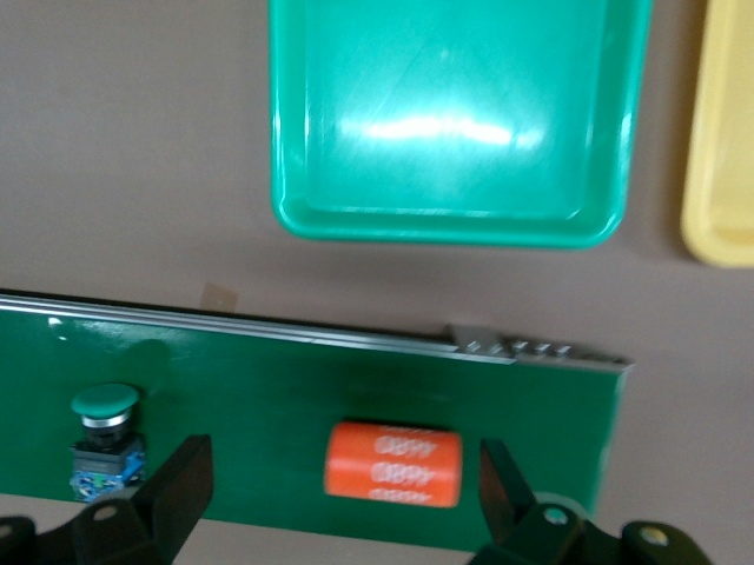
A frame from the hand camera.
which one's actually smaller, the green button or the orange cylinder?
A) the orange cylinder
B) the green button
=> B)
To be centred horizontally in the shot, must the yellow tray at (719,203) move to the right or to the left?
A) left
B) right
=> A)
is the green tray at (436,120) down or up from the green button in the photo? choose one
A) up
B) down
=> A)
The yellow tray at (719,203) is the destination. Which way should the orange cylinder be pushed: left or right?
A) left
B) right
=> B)
